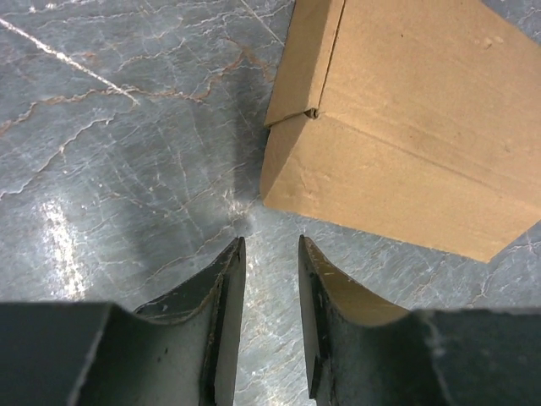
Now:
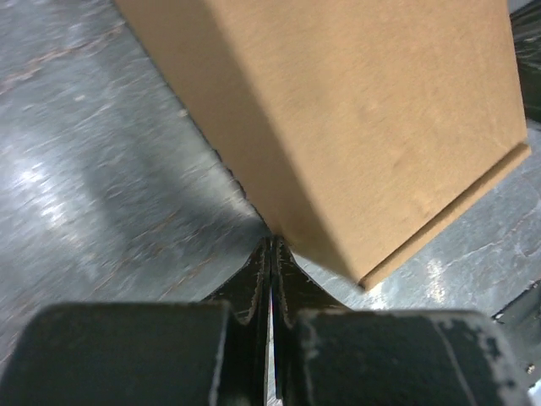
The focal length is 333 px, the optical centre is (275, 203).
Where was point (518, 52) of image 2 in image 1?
out of view
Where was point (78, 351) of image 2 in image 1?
on the gripper
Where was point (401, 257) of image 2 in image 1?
moved
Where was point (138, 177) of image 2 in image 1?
[332, 231]
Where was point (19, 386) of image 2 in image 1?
on the gripper
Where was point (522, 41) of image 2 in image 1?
out of view
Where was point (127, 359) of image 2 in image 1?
on the gripper
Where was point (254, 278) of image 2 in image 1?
on the gripper
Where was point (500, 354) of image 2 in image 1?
on the gripper
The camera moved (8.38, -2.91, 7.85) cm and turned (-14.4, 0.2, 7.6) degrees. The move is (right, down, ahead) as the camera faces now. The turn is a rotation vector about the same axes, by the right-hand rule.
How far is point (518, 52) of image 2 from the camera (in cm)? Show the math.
Same point in image 1: out of view, so can't triangulate
Estimated depth ≈ 12.4 cm
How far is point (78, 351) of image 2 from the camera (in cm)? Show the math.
Same point in image 1: it moves with the camera, so can't triangulate
Estimated depth ≈ 3.1 cm
